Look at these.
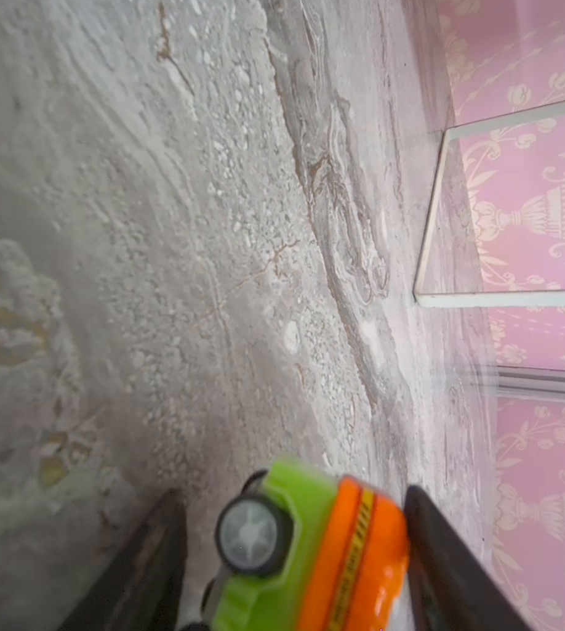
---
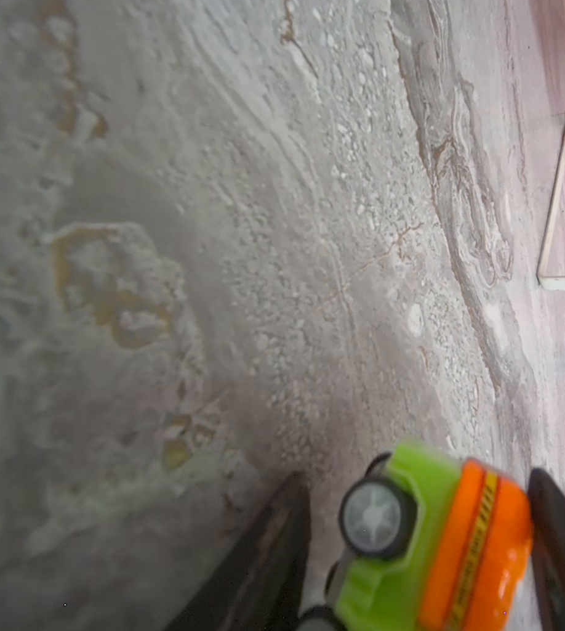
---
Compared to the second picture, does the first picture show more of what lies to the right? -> yes
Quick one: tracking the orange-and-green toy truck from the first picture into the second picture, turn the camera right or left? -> right
